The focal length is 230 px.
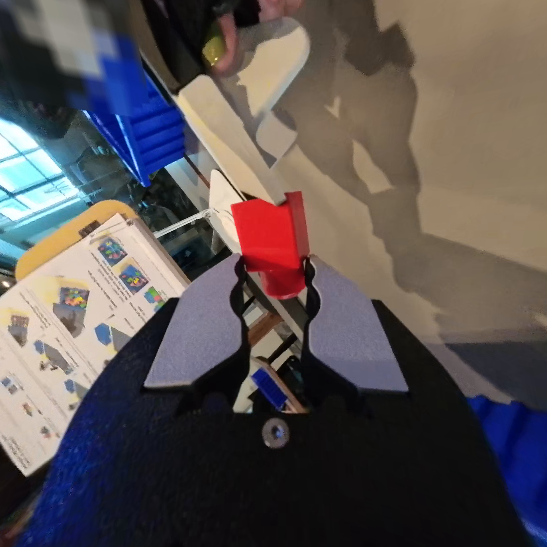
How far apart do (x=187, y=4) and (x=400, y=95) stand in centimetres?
13.3

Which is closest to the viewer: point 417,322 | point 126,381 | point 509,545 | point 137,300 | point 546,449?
point 509,545

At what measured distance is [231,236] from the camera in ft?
1.697

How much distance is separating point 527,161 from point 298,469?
185 millimetres

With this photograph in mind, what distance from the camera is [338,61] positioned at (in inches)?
6.44

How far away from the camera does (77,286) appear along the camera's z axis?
410 millimetres

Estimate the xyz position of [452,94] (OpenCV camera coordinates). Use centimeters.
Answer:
(10.2, -10.2, 13.1)

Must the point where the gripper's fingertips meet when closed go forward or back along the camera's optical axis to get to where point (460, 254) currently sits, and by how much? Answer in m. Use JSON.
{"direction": "forward", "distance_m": 0.036}

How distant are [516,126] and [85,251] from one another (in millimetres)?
553

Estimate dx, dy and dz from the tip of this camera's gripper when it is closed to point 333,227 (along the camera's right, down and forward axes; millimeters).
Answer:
(70, -45, 126)

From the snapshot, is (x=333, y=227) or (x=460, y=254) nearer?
(x=460, y=254)

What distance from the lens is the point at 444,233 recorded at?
0.179 meters

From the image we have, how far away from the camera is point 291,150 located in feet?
0.814

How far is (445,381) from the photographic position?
0.210ft

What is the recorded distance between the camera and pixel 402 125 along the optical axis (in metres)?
0.158

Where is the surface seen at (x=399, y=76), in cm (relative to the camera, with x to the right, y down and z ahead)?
(7.9, -12.3, 14.4)

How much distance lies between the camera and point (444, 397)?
0.060 m

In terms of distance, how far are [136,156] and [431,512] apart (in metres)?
0.470

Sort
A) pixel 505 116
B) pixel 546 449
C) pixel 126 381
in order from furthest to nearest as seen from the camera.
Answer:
pixel 546 449
pixel 505 116
pixel 126 381

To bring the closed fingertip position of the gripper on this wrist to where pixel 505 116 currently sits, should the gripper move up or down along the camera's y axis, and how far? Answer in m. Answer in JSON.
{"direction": "up", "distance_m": 0.074}

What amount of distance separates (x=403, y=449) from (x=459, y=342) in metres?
0.245

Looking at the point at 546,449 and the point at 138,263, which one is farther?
the point at 138,263

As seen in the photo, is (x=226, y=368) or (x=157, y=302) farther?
(x=157, y=302)

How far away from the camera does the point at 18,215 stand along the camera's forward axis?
4556mm

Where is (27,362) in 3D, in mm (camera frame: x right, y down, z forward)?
(-438, 159, 409)

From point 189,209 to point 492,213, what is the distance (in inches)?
132.93

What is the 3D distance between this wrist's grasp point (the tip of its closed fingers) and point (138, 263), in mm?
371
